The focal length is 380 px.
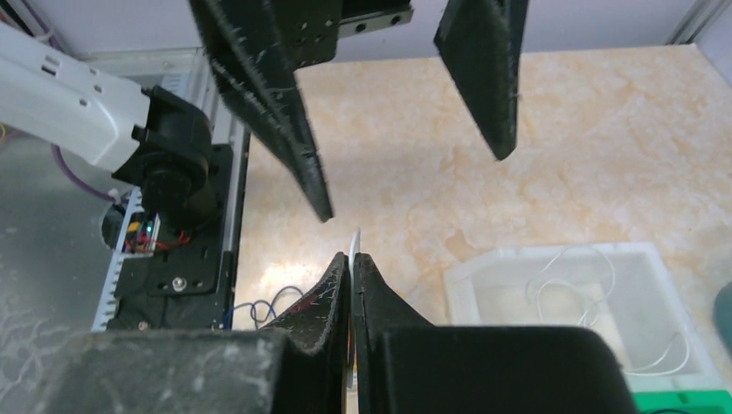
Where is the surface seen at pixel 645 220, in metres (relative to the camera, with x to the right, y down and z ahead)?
(0.326, 0.016, 0.435)

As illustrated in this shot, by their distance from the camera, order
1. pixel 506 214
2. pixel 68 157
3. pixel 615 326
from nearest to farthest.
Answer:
pixel 615 326 < pixel 506 214 < pixel 68 157

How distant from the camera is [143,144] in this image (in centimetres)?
30.1

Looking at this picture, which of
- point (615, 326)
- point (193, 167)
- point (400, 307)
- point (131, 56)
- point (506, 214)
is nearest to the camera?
point (400, 307)

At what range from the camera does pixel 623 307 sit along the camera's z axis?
357 millimetres

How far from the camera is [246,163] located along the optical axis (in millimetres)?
488

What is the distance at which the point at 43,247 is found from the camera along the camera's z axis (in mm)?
410

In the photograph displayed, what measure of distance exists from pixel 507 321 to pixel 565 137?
0.904ft

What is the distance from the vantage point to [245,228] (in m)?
0.43

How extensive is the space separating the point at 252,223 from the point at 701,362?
0.43 m

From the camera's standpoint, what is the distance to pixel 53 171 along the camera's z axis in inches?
18.27

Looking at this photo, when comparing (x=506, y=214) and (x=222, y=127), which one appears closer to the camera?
(x=506, y=214)

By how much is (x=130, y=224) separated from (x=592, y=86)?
25.47 inches

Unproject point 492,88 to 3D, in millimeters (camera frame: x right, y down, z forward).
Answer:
(57, -53, 169)

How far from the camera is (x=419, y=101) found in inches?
21.18

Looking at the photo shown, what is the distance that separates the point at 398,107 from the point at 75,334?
45.4 centimetres

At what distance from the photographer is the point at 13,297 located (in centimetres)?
38.0

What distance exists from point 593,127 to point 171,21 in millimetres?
624

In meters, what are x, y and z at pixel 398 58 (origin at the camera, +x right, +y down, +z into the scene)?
(0.055, -0.248, 0.630)

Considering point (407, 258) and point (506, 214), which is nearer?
point (407, 258)

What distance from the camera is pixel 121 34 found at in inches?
22.34

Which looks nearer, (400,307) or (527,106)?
(400,307)

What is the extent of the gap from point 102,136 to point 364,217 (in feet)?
0.85
